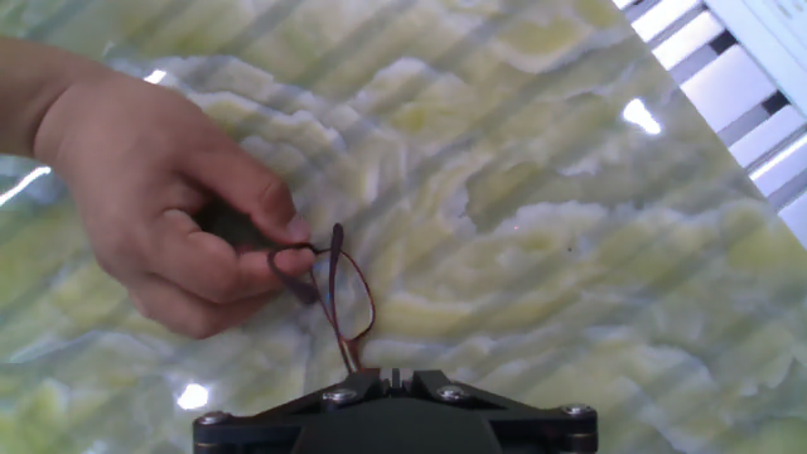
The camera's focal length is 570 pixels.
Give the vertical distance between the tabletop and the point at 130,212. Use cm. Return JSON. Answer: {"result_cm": 8.1}
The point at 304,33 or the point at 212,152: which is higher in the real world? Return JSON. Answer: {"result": "point at 212,152"}
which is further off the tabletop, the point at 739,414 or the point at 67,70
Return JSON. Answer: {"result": "point at 67,70"}
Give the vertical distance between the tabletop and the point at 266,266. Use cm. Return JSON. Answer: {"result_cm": 5.4}
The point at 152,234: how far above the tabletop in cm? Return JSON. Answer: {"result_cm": 7.9}
